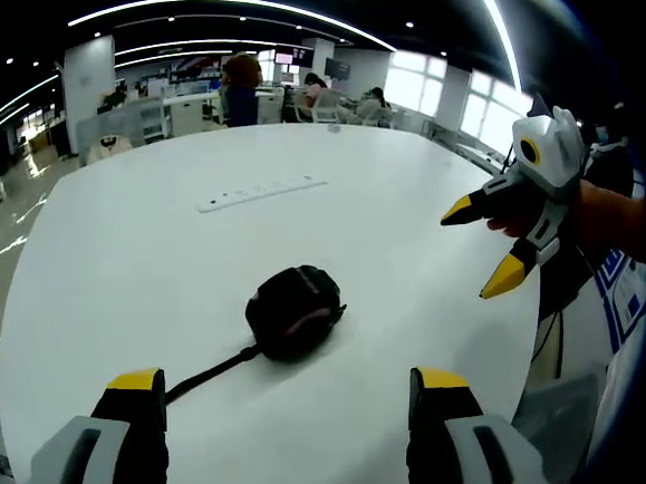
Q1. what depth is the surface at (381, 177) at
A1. It's 64.7 centimetres away.

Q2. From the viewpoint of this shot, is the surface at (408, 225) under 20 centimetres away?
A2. nope

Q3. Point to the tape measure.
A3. (295, 312)

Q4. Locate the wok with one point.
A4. I can't tell, because I don't see any wok.

